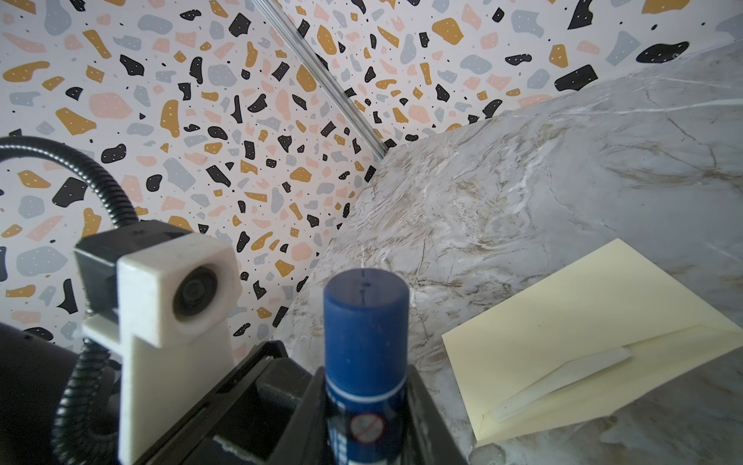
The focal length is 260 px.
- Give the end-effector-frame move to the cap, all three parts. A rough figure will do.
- 0 centimetres to the right; 4 centimetres up; 1 centimetre back
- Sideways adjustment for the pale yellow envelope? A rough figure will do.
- 22 centimetres to the right
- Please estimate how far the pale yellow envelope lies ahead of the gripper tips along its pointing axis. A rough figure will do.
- 13 centimetres
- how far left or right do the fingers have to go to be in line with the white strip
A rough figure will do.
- 19 centimetres to the right
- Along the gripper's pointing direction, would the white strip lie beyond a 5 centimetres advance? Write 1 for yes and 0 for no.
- 1
